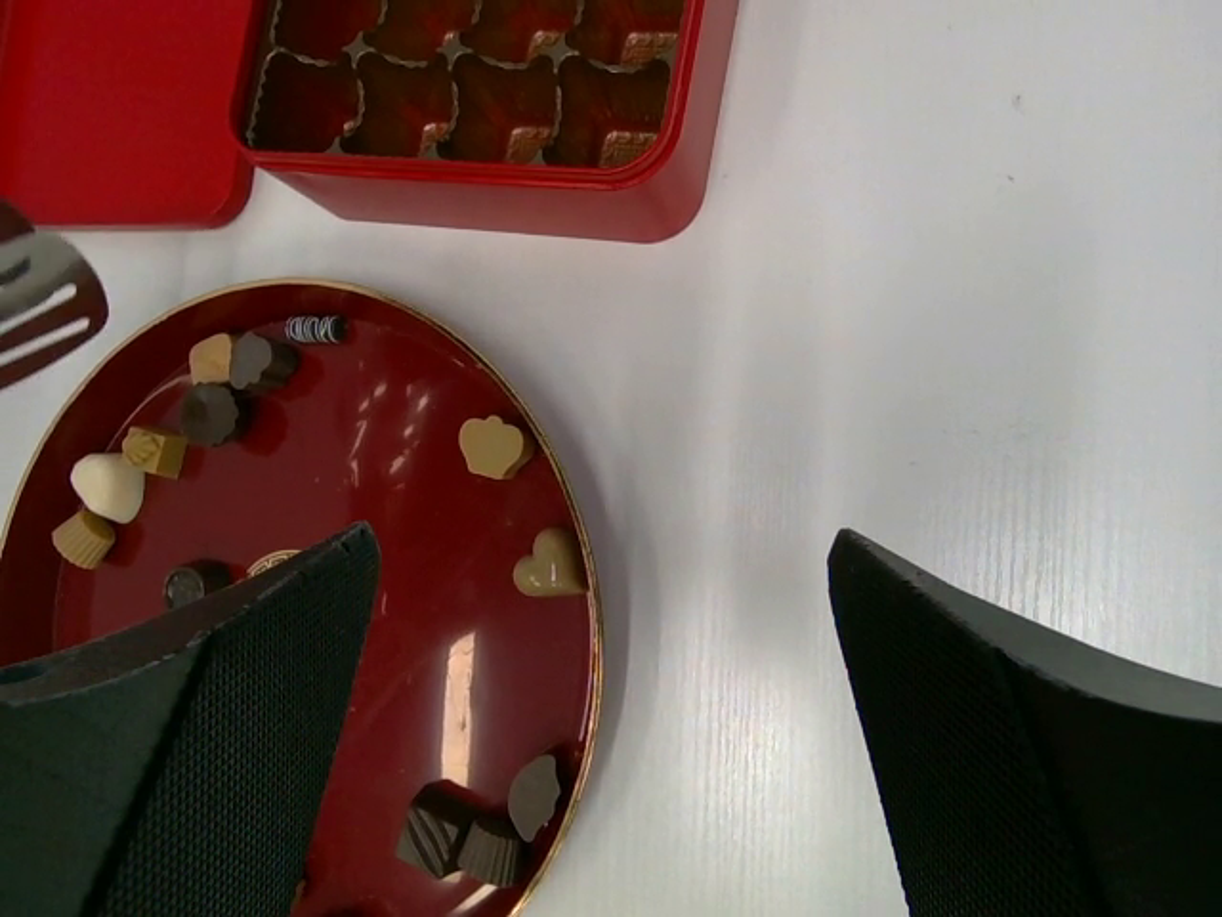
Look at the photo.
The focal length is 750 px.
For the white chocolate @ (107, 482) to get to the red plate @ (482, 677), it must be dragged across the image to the right.
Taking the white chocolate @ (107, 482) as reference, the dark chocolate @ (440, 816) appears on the right side in the photo.
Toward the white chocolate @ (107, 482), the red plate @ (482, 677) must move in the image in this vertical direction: up.
